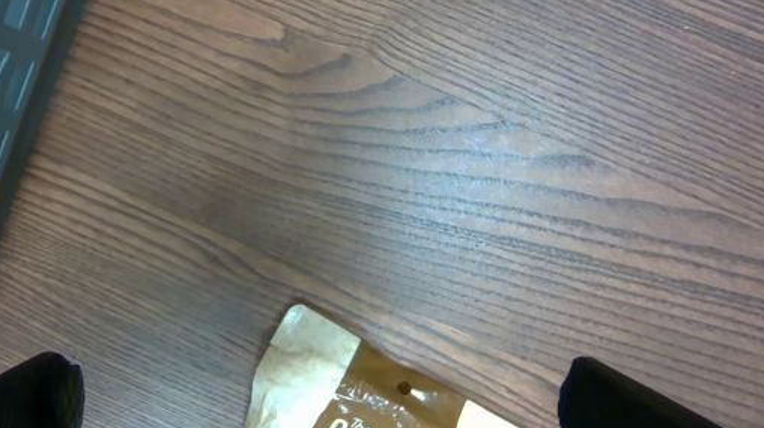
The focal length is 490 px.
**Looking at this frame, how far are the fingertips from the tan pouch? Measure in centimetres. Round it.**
About 19 cm.

